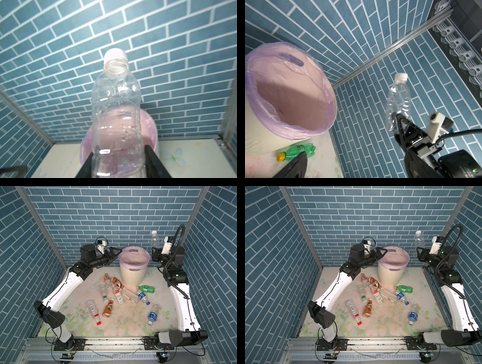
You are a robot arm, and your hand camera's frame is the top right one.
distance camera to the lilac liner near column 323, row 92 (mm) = 381
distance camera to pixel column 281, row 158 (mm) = 344
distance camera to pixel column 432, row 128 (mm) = 271
